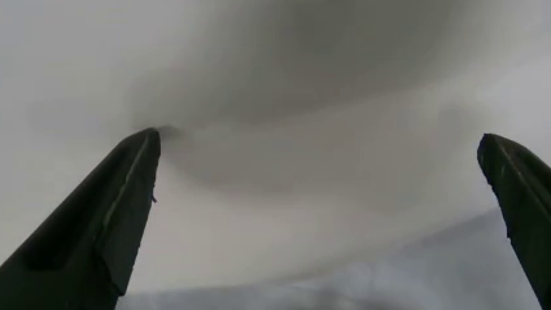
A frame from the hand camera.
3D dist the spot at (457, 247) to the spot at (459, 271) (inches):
1.5
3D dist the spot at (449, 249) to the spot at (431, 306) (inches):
3.7
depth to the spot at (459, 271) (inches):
25.6
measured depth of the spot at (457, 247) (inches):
25.9
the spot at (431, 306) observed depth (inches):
25.9
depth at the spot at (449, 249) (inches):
26.1
